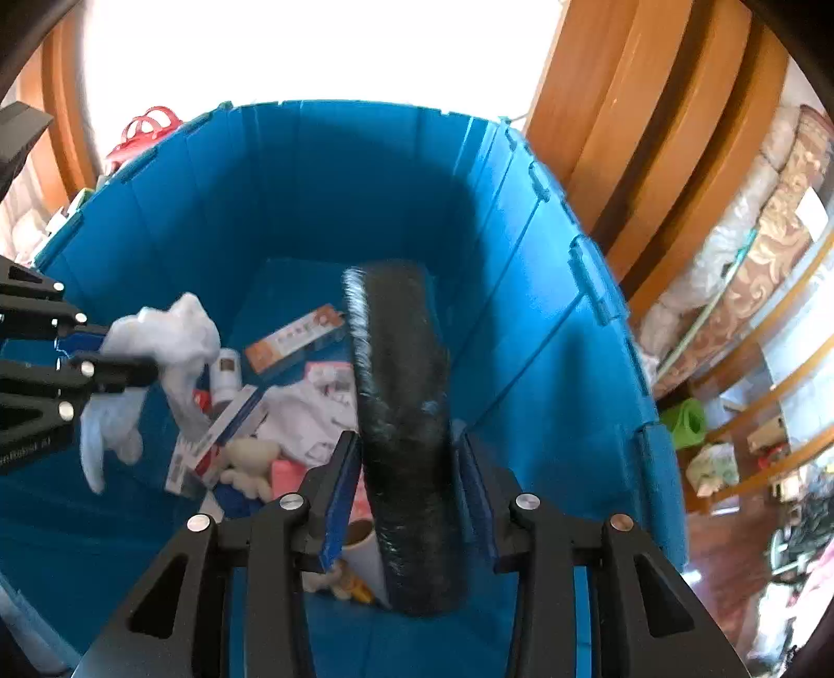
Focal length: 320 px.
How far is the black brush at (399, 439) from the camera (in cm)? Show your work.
True span ≈ 3.2 cm
Edges: (361, 444), (450, 434)
Apparent span = √((450 - 361)² + (444 - 434)²) = 90 px
Depth = focal length × true span / apparent span = 320 × 3.2 / 90 = 11.4 cm
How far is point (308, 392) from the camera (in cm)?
34.6
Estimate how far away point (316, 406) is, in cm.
33.8
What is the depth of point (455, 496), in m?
0.111
